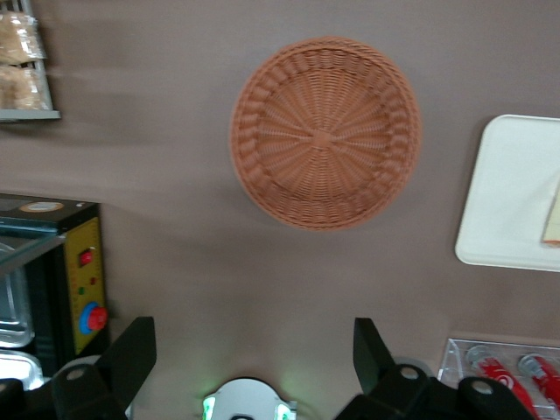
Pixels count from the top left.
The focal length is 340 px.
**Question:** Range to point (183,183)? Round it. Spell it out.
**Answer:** Sixty-one centimetres.

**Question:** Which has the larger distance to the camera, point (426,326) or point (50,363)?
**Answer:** Point (426,326).

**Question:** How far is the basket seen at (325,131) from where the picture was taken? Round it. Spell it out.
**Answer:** Fifty-six centimetres.

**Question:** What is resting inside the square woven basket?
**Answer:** The woven basket is round, and it is empty.

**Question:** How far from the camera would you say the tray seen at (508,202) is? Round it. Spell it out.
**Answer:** Fifty-nine centimetres.

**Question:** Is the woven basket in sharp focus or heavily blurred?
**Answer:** In sharp focus

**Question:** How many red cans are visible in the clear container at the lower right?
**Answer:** Two

